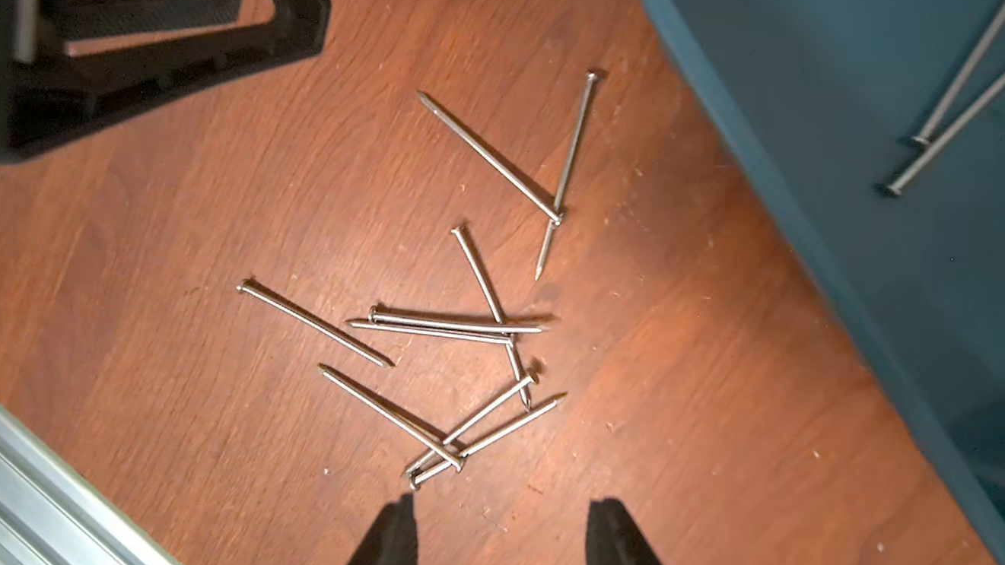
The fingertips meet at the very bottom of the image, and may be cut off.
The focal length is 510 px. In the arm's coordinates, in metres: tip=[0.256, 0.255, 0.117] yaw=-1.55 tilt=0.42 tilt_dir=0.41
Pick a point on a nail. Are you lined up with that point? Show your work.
Nail: at (249, 286)
Going straight down, the gripper lands at: (560, 363)
Offset right in the image ≈ -0.133 m
Offset up in the image ≈ 0.024 m
Image right, in the arm's axes = (cos(yaw), sin(yaw)) = (cos(-1.55), sin(-1.55)) = (0.021, -1.000)
Image up, in the arm's axes = (-sin(yaw), cos(yaw)) = (1.000, 0.021)
Move = offset right × image right + offset up × image up = -0.133 × (0.021, -1.000) + 0.024 × (1.000, 0.021) = (0.021, 0.134) m
Goal = tip + move = (0.256, 0.255) + (0.021, 0.134) = (0.277, 0.389) m
Distance to move = √(0.021² + 0.134²) = 0.136 m
Lined up (within 0.02 m)? 0.136 ≥ 0.02, so no
